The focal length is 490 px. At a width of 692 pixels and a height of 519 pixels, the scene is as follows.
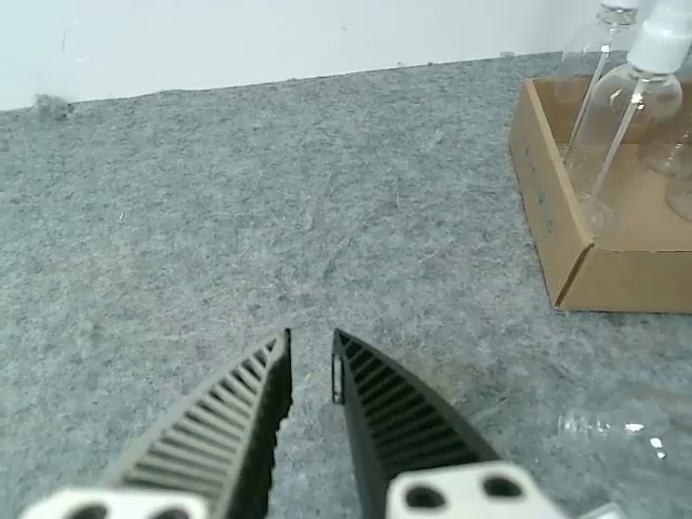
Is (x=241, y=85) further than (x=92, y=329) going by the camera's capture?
Yes

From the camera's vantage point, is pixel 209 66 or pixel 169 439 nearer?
pixel 169 439

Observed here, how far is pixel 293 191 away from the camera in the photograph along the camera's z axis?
13.42 inches

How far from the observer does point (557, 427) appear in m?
0.22

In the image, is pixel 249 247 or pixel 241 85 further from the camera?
pixel 241 85

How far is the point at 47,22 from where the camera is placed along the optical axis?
0.40m

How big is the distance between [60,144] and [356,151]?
0.24m

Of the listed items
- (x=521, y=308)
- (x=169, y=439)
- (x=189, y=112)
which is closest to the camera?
(x=169, y=439)

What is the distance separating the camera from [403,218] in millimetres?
318

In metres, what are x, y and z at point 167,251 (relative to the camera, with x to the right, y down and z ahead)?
(-0.114, -0.008, 0.313)

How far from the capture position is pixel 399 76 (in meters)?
0.43

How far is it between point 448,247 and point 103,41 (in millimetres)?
352

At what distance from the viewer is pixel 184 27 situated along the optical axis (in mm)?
423

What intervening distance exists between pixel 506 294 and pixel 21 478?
0.831 ft

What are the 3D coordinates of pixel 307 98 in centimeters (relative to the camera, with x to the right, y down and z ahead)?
(-3.2, -13.9, 41.1)

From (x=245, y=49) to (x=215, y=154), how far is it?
5.18 inches

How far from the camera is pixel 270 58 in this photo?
0.45 m

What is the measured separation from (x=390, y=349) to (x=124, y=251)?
186 millimetres

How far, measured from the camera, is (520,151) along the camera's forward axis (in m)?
0.33

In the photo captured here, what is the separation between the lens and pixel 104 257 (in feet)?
1.02

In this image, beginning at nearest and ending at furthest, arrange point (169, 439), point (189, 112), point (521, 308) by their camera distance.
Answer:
point (169, 439) → point (521, 308) → point (189, 112)

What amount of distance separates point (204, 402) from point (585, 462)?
176mm

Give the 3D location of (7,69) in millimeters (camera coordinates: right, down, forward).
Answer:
(-297, -171, 427)
